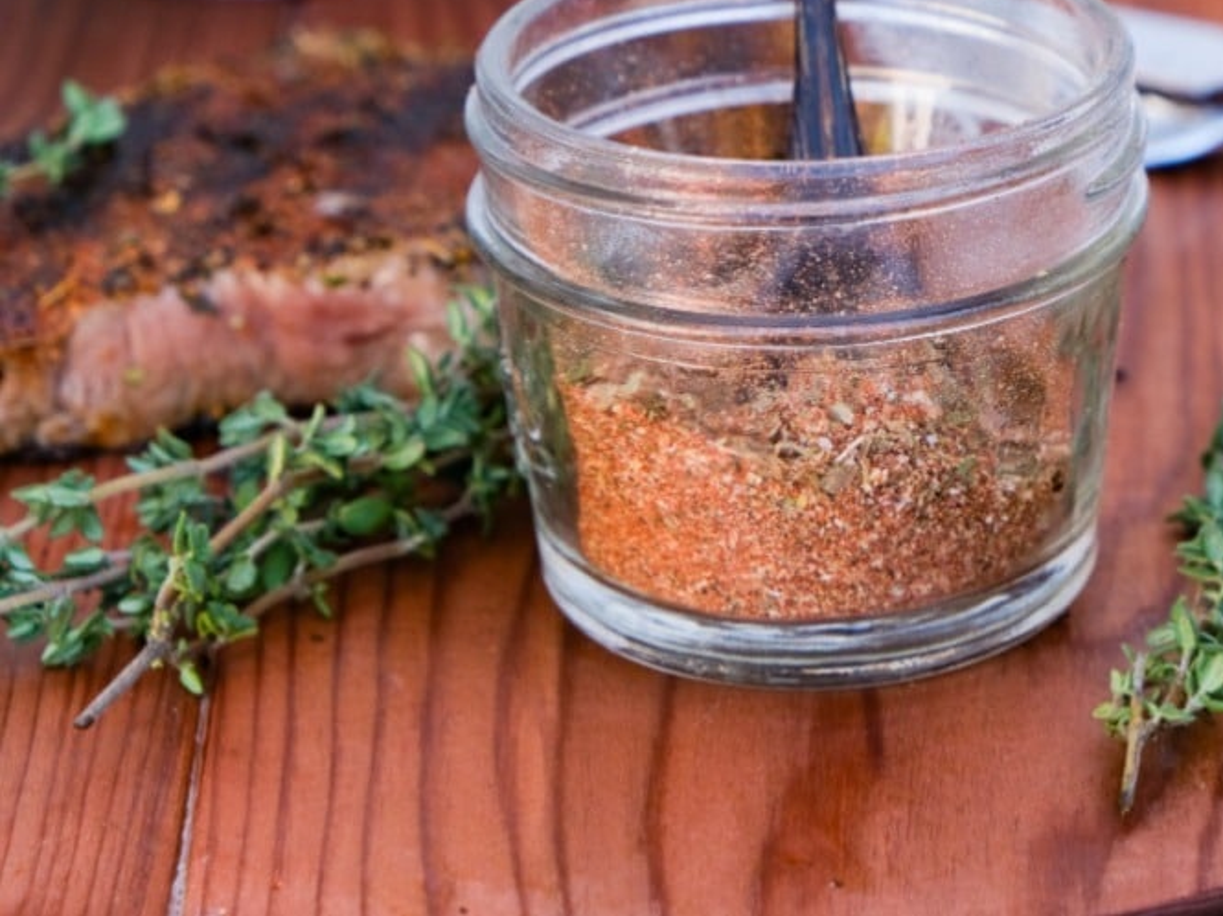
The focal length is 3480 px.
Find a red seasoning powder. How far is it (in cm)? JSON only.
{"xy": [824, 482], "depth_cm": 35.9}
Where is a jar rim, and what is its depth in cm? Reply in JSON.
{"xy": [771, 175], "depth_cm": 34.8}
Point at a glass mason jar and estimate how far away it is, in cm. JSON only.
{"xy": [810, 304], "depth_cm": 35.3}
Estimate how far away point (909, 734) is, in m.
0.36
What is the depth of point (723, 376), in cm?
35.7
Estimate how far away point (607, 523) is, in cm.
37.1
